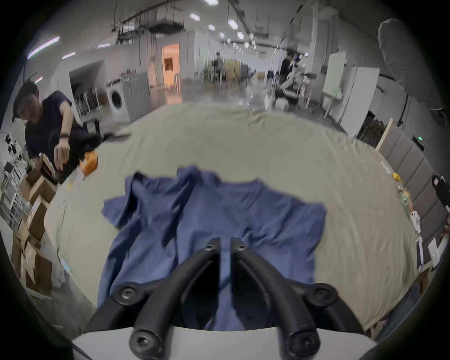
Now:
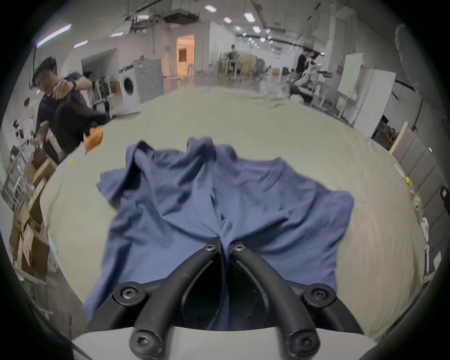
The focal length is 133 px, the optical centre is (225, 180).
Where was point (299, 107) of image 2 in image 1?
[282, 117]
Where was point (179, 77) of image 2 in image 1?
[166, 87]
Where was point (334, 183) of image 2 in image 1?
[311, 194]
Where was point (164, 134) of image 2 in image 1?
[155, 159]
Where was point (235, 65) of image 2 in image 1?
[221, 72]
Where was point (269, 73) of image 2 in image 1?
[254, 77]
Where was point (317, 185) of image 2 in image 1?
[292, 200]
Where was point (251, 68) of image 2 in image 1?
[237, 74]
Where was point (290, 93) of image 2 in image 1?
[276, 97]
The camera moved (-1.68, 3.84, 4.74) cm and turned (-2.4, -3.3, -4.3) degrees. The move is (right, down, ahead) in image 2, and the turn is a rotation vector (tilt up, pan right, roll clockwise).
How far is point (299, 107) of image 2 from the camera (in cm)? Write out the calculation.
Match in image 1: (282, 117)
Lens distortion: too large to triangulate
Depth by eye: about 70.6 cm
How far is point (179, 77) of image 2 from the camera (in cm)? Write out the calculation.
Match in image 1: (166, 87)
Lens distortion: too large to triangulate
Depth by eye: about 459.8 cm
